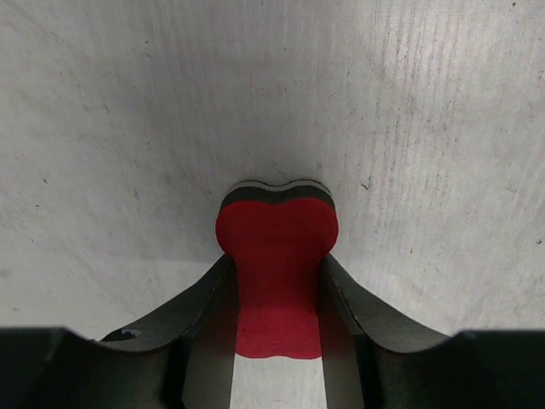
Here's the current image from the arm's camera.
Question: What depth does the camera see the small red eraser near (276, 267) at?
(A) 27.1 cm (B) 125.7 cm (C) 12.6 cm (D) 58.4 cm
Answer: C

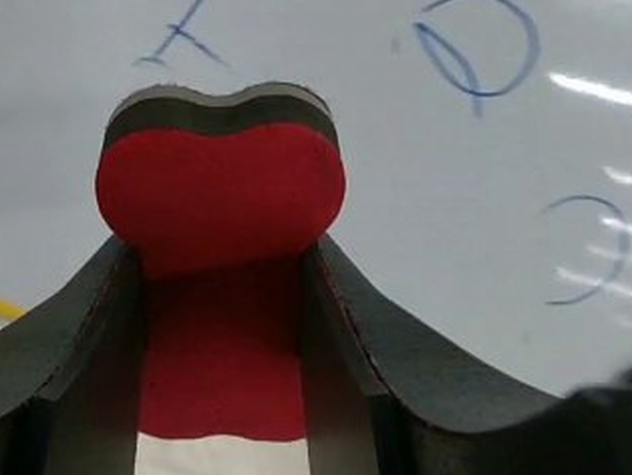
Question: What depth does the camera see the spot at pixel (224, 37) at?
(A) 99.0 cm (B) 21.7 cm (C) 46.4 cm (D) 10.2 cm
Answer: B

